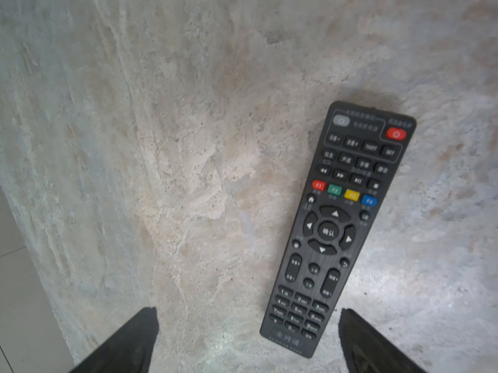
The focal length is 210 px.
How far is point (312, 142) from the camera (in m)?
0.14
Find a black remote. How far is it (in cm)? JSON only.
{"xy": [365, 136], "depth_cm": 11.6}
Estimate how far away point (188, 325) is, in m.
0.23
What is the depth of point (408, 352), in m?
0.16
